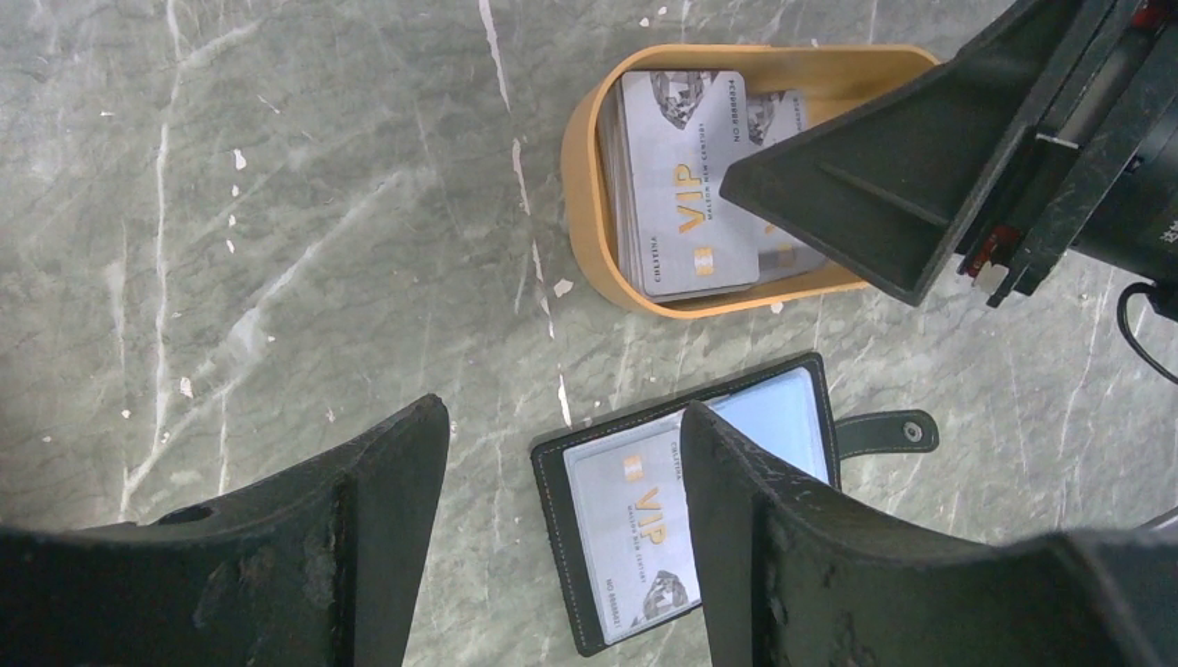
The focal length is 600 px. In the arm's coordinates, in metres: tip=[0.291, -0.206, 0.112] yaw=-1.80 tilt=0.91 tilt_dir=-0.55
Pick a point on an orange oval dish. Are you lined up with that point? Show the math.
Orange oval dish: pixel (841, 75)
Spot straight below the gripper: (476, 368)
Error right in the picture ≈ 0.159 m
Error up in the picture ≈ 0.134 m
Picture right, in the arm's axes = (cos(yaw), sin(yaw)) = (cos(-1.80), sin(-1.80)) = (-0.227, -0.974)
Picture up, in the arm's axes = (-sin(yaw), cos(yaw)) = (0.974, -0.227)
Move = error right · picture right + error up · picture up = 0.159 · (-0.227, -0.974) + 0.134 · (0.974, -0.227) = (0.094, -0.185) m
Target = tip + move = (0.291, -0.206) + (0.094, -0.185) = (0.385, -0.391) m
Length of the move = √(0.094² + (-0.185)²) = 0.208 m
Lined up (within 0.02 m)? 0.208 ≥ 0.02, so no
